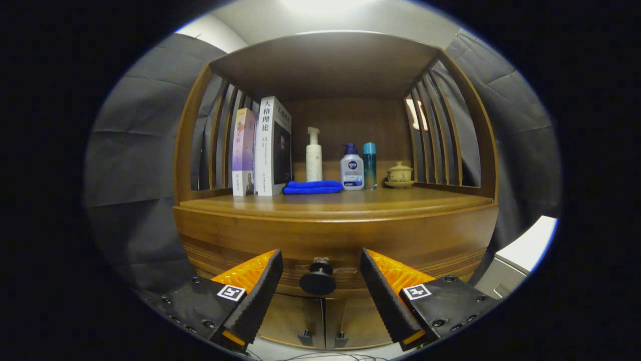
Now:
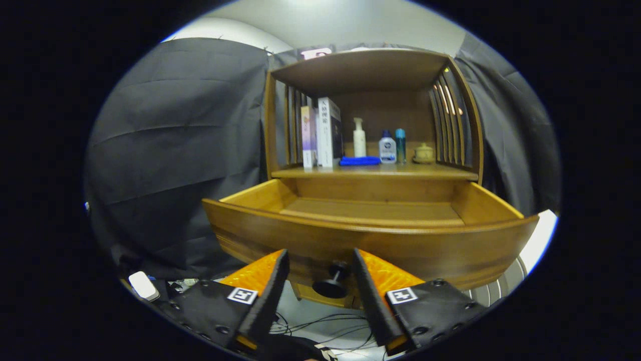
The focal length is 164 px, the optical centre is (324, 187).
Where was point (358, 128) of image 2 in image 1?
[313, 142]
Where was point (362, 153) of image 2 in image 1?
[317, 176]
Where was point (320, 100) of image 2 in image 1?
[264, 100]
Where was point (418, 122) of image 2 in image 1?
[390, 135]
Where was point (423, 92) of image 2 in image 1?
[398, 99]
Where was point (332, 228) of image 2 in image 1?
moved
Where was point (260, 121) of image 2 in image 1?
[203, 133]
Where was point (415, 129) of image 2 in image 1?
[387, 143]
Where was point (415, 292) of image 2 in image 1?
on the gripper
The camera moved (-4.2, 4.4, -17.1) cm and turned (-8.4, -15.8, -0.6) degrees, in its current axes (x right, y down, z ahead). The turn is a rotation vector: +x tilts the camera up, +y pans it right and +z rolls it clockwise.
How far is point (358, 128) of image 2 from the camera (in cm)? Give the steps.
In image 1: (313, 142)
Lens distortion: too large to triangulate
Depth by eye ≈ 58.1 cm
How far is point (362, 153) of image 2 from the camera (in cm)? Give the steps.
In image 1: (317, 176)
Lens distortion: small
Corrected for the turn = (317, 176) rotated by (8.4, 15.8, 0.6) degrees = (364, 151)
Shift in x = 364 − 362 = 2 px, too small to triangulate
Depth by eye ≈ 58.6 cm
